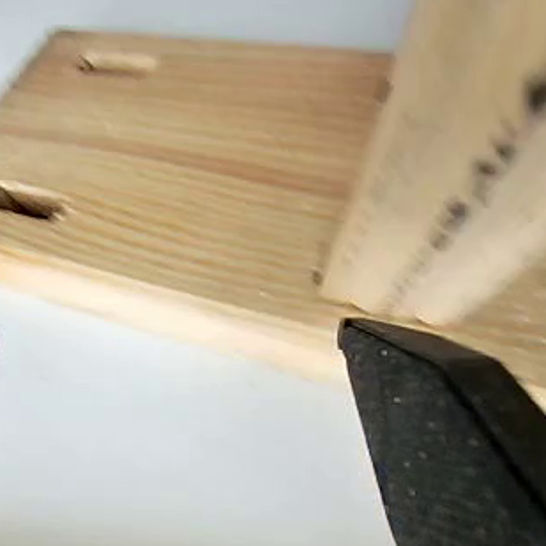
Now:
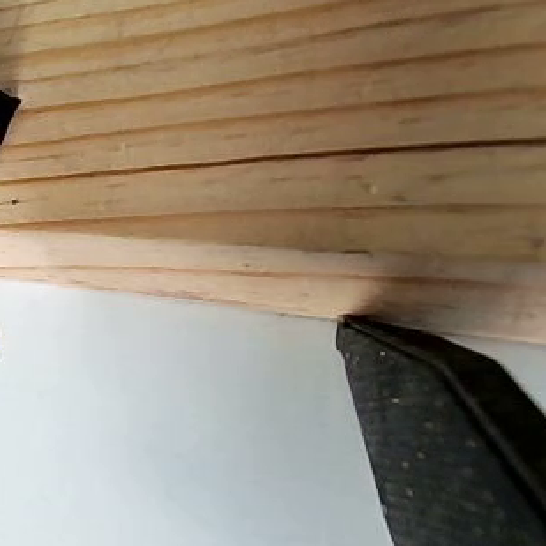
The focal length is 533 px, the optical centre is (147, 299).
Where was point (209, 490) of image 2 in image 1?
[230, 429]
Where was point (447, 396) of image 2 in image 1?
on the gripper
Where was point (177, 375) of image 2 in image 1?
[224, 367]
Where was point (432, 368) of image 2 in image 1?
on the gripper
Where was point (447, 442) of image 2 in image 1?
on the gripper
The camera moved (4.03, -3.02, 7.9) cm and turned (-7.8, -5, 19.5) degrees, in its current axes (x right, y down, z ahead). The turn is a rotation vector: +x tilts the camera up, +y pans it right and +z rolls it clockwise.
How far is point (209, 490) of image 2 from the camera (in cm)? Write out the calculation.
Match in image 1: (230, 429)
Lens distortion: small
Without the rotation = (230, 429) rotated by (7.8, 5, -19.5) degrees = (302, 315)
Disparity in y = 315 - 490 = -175 px
Pixels from centre = 315 - 299 = 16 px
Depth = (focal length * move down - pixels from centre * move ahead) / disparity = (533 * (-3.02) - 16 * 7.9) / (-175) = (-1609.66 - 126.4) / (-175) = -1736.06 / (-175) = 9.9 cm
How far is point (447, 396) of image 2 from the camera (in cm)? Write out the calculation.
Match in image 1: it moves with the camera, so can't triangulate
Depth ≈ 6.5 cm
